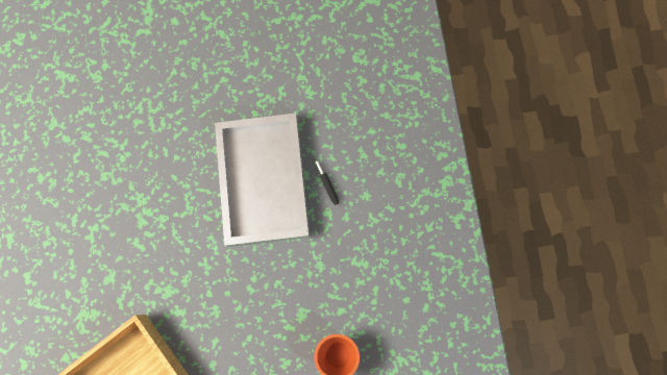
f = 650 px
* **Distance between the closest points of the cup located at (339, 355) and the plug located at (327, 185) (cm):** 15.5
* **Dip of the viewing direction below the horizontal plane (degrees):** 79
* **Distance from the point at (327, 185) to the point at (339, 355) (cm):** 20.0
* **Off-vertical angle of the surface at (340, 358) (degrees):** 90
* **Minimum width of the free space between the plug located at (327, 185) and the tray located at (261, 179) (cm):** 1.7
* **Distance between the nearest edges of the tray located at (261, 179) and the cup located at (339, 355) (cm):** 11.8
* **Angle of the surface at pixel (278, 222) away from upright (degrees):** 90
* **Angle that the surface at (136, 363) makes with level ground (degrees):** 0
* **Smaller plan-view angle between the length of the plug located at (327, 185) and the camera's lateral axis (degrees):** 65
